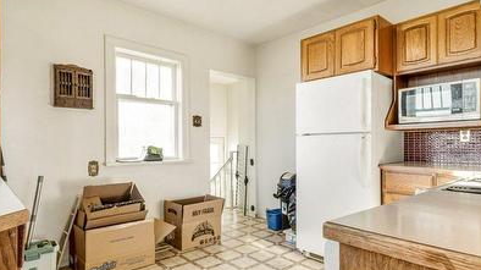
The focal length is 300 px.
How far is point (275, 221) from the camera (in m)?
3.93
